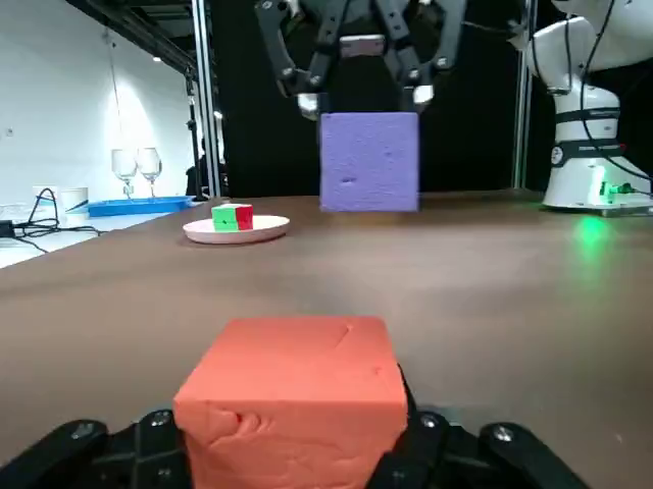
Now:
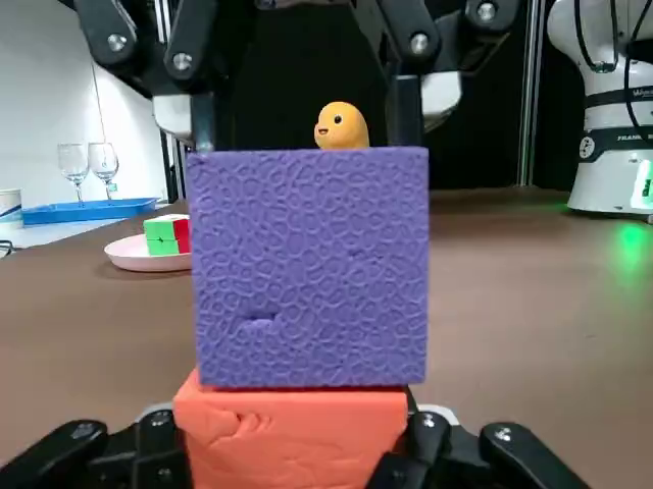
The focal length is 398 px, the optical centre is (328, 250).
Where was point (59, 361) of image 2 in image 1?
[192, 281]
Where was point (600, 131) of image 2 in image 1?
[566, 143]
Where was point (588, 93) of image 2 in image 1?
[557, 112]
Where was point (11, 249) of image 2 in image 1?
[98, 232]
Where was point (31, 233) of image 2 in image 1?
[100, 223]
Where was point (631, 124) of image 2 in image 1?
[587, 137]
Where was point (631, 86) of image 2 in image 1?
[586, 107]
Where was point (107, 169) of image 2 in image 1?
[151, 171]
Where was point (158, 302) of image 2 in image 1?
[236, 258]
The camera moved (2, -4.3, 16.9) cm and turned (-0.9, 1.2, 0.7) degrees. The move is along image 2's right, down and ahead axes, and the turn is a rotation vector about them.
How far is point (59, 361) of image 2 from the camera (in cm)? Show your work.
In image 1: (192, 281)
Lens distortion: small
With the camera's turn undone = (192, 281) rotated by (0.9, -1.2, -0.7) degrees = (183, 277)
Parallax in x = 183 - 59 = 124 px
Pixels from centre = 183 - 328 = -145 px
Depth = (focal length · move right - pixels from centre · move ahead) / parallax = (398 · 2 - (-145) · 16.9) / 124 = (796 - (-2450.5)) / 124 = 3246.5 / 124 = 26.2 cm
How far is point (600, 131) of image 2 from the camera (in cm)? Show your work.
In image 1: (566, 143)
Lens distortion: small
With the camera's turn undone = (566, 143) rotated by (0.9, -1.2, -0.7) degrees = (554, 135)
Parallax in x = 554 - 600 = -46 px
Pixels from centre = 554 - 328 = 226 px
Depth = (focal length · move right - pixels from centre · move ahead) / parallax = (398 · 2 - 226 · 16.9) / (-46) = (796 - 3819.4) / (-46) = -3023.4 / (-46) = 65.7 cm
